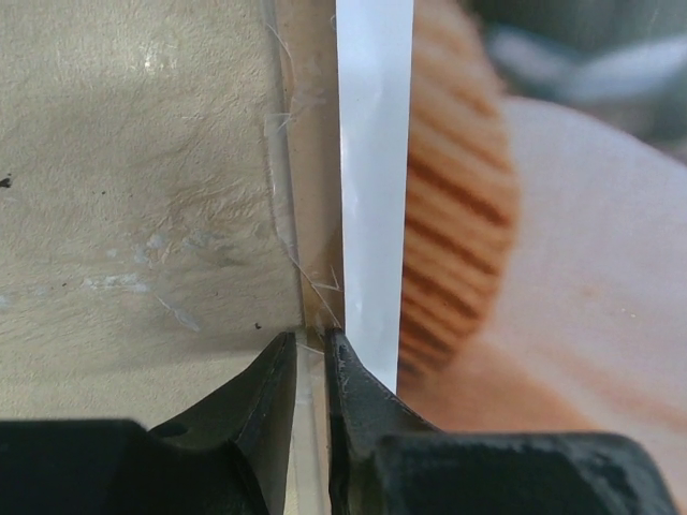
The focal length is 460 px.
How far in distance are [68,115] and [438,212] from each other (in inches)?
3.77

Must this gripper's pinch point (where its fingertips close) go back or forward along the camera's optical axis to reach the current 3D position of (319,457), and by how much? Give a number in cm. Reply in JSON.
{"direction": "forward", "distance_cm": 2.2}

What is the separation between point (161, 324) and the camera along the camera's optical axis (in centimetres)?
13.4

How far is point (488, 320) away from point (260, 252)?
0.243 feet

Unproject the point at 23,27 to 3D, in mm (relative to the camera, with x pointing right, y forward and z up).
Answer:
(-68, 96, 49)

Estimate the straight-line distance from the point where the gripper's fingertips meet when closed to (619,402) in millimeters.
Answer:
114

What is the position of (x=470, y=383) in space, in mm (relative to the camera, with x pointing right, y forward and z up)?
(43, 156, -43)

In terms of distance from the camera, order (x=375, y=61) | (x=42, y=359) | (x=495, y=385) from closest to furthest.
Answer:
(x=375, y=61)
(x=42, y=359)
(x=495, y=385)

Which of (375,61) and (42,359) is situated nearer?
(375,61)

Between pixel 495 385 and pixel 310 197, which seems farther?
pixel 495 385

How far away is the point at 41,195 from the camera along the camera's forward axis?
0.111 metres

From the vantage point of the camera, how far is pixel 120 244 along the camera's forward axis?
12.1cm

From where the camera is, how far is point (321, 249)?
0.133m

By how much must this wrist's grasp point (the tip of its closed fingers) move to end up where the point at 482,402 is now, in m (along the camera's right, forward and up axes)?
(0.058, 0.011, -0.024)

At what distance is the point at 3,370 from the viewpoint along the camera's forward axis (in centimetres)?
13.0

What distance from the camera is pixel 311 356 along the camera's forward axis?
0.149m

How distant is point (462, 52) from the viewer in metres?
0.112

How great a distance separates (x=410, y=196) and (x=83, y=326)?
3.91 inches

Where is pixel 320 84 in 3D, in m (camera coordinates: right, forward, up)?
(-0.006, 0.114, 0.043)

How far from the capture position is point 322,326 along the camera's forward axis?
5.74 inches

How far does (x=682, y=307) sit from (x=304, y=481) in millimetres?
145

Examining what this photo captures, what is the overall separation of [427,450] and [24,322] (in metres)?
0.132

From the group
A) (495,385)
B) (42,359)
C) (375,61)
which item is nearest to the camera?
(375,61)

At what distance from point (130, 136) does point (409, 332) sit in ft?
0.315

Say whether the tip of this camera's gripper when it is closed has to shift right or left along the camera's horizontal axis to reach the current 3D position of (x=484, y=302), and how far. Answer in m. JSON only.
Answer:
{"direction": "right", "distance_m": 0.054}

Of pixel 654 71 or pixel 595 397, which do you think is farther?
pixel 595 397

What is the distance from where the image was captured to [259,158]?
11.9 cm
